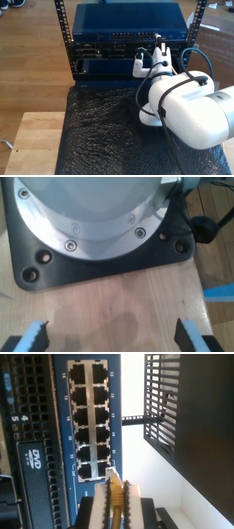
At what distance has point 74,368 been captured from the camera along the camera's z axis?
0.496 ft

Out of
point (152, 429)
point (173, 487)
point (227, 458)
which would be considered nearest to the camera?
point (227, 458)

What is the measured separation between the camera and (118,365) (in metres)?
0.157

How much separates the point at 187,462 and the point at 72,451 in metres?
0.297

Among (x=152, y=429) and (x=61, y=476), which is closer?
(x=61, y=476)

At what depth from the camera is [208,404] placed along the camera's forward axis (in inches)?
13.17

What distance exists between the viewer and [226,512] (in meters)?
0.322

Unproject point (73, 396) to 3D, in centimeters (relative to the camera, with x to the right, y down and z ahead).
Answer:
(-3.3, -3.1, 15.7)

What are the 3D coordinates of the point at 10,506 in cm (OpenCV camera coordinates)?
(-7.6, 4.6, 15.7)

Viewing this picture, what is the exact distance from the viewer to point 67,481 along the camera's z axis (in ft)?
0.567

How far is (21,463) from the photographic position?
0.150 metres

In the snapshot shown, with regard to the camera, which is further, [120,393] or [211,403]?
[211,403]

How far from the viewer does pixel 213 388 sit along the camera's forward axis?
1.044 ft

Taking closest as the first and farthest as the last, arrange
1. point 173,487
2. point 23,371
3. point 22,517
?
1. point 23,371
2. point 22,517
3. point 173,487

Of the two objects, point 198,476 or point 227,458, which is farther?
point 198,476

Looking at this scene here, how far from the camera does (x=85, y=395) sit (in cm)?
15.9

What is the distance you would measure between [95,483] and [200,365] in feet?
0.869

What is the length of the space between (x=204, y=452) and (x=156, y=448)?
0.228m

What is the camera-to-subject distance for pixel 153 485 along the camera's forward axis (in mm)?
2868

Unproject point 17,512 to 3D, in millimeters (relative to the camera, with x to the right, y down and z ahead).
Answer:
(-73, 52, 160)

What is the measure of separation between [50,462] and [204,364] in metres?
0.281

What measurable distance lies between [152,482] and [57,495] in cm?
275.6
